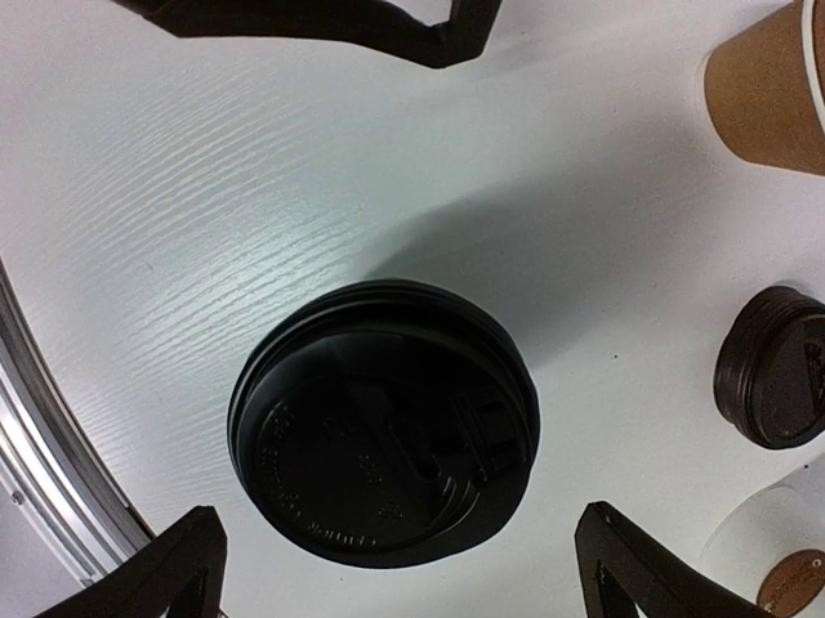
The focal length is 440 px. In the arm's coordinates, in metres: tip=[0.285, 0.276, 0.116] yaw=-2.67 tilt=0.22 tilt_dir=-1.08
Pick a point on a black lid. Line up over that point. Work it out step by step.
Black lid: at (384, 406)
Going straight down, the gripper lands at: (400, 494)
Offset right in the picture ≈ -0.003 m
Offset up in the picture ≈ 0.027 m
Picture right, in the arm's axes = (cos(yaw), sin(yaw)) = (cos(-2.67), sin(-2.67)) = (-0.891, -0.454)
Picture up, in the arm's axes = (-sin(yaw), cos(yaw)) = (0.454, -0.891)
Move = offset right × picture right + offset up × picture up = -0.003 × (-0.891, -0.454) + 0.027 × (0.454, -0.891) = (0.015, -0.023) m
Goal = tip + move = (0.285, 0.276) + (0.015, -0.023) = (0.300, 0.253) m
Length of the move = √(0.015² + (-0.023)²) = 0.027 m
Lined up before the move (within 0.02 m)? 0.027 ≥ 0.02, so no
